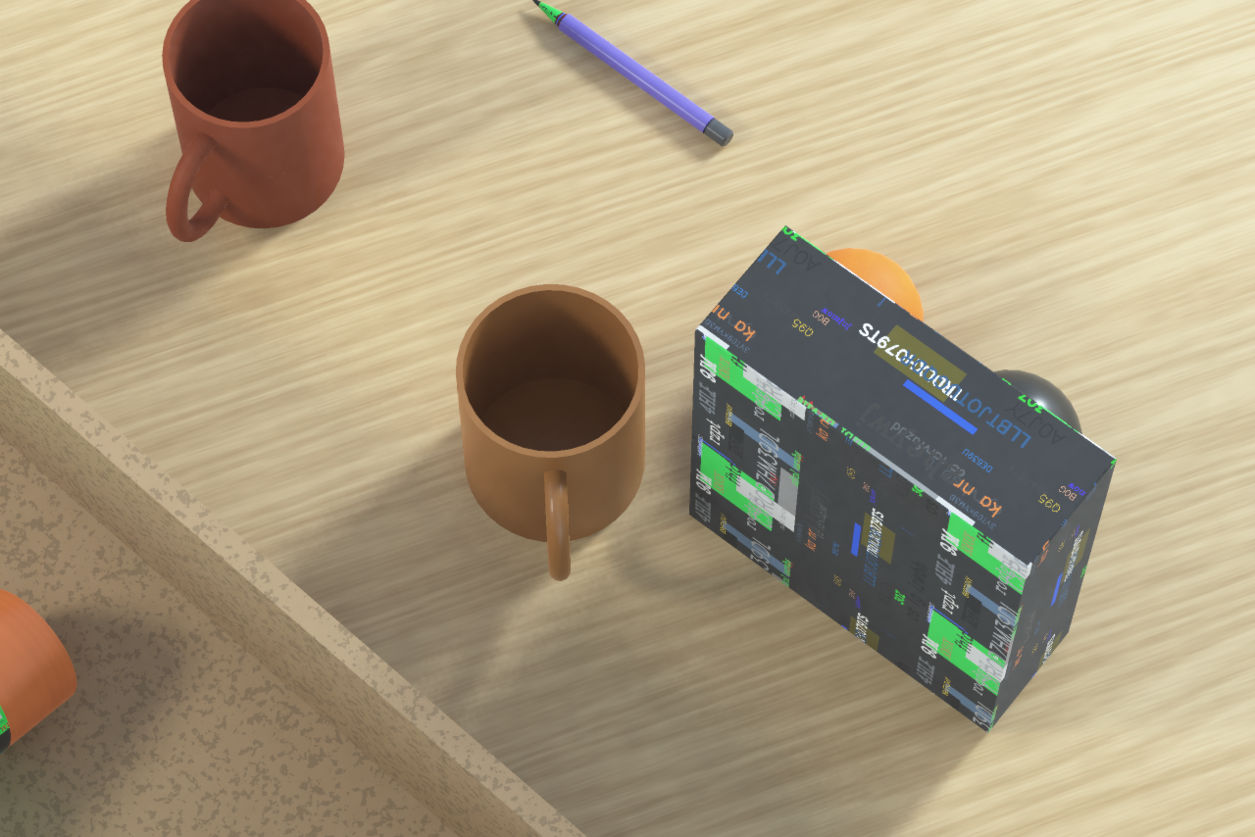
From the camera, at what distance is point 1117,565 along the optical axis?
6.237ft

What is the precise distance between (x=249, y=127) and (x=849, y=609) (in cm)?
34.7

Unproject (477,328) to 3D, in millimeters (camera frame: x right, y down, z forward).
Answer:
(-66, -40, 1839)

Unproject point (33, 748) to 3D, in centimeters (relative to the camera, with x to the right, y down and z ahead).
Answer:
(-26.7, 14.8, 186.5)

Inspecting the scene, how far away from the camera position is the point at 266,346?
6.381ft

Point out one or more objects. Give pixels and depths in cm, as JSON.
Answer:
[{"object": "box", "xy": [890, 477], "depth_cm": 170.1}, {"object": "mug", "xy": [245, 84], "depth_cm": 198.8}]

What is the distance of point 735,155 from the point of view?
6.507ft

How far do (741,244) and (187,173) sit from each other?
0.27m

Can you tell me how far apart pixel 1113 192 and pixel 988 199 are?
0.06 m

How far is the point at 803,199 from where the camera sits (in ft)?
6.48

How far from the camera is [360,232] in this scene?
1.97 m

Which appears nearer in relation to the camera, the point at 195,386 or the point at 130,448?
the point at 130,448

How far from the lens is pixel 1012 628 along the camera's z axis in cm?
174.4

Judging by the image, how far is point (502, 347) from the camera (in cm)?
188.3

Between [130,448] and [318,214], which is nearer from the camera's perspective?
[130,448]

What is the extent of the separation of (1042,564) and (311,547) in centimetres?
37.5

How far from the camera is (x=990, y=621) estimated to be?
5.756ft
